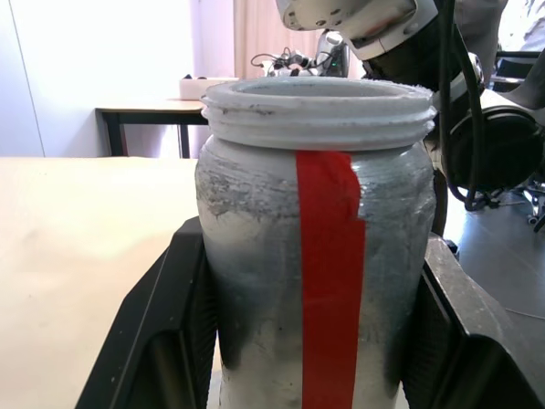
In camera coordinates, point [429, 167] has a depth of 6.6 cm.
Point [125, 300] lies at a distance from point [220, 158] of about 3.1 cm.
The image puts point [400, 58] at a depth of 22.4 cm.
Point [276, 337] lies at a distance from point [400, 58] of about 21.3 cm.
